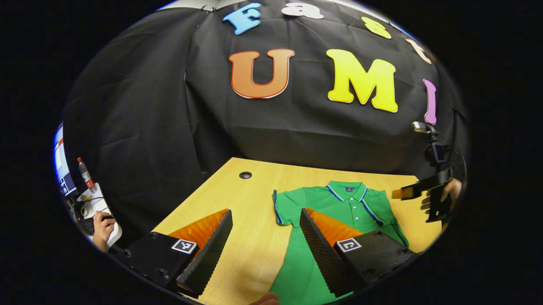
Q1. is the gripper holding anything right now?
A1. no, its jaws look empty

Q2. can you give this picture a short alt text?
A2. a fisheye view of a gripper over a wooden table with a green garment on it, in front of a black cloth with colourful letters.

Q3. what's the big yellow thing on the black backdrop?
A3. a letter m

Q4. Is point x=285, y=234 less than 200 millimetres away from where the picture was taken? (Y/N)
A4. N

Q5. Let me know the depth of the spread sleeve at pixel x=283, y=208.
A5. 390 millimetres

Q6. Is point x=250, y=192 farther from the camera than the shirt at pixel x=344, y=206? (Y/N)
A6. Y

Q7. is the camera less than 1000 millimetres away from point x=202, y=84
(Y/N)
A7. Y

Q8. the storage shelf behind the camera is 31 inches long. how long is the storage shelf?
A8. 31 inches

